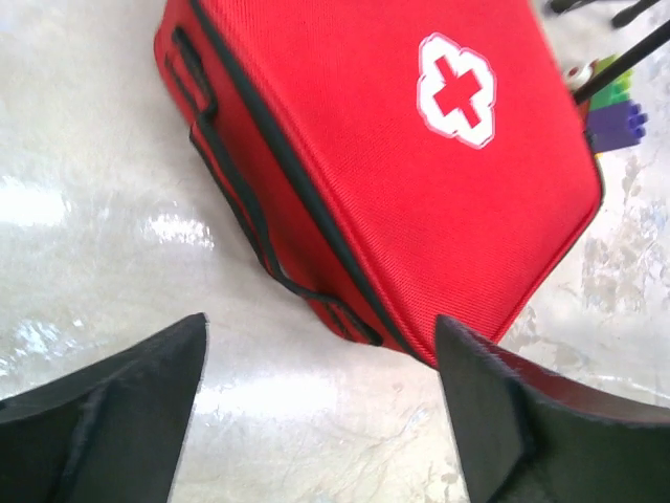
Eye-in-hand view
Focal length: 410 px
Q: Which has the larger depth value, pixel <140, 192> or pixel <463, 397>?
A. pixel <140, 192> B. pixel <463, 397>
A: A
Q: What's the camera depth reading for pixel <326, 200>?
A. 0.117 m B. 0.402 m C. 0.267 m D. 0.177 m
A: D
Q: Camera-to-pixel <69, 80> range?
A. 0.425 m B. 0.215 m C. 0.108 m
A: B
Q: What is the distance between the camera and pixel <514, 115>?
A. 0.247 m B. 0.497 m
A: A
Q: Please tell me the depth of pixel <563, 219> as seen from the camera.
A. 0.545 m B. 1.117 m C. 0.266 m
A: C
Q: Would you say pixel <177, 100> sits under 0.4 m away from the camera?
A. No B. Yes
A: B
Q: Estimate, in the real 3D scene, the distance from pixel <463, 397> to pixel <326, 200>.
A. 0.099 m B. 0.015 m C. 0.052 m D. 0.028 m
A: A
